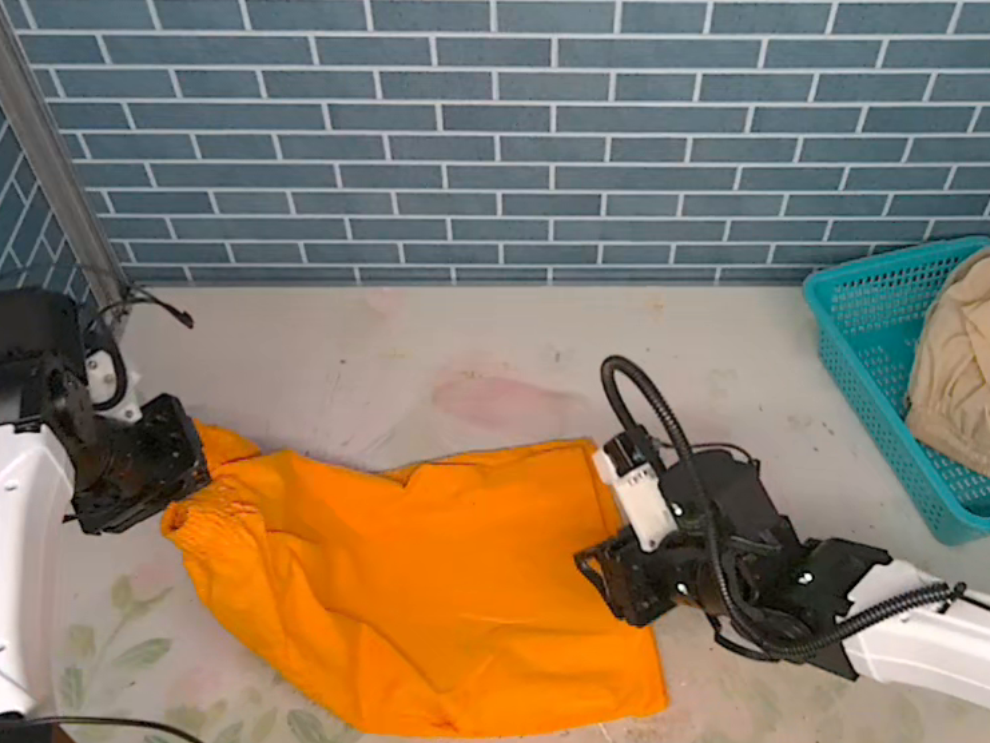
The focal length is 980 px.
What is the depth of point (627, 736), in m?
0.884
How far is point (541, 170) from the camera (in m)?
1.153
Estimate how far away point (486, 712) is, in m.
0.873
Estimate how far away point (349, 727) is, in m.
0.874
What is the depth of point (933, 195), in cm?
118.8
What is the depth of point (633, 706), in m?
0.889
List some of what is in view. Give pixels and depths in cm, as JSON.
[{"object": "teal plastic basket", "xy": [867, 312], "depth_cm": 116.7}]
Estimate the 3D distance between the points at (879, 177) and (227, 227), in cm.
79.5
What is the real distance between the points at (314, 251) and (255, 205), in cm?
9.7
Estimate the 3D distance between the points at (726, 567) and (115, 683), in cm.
60.5
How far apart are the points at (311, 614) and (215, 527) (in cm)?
13.2
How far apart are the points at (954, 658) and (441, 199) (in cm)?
81.3
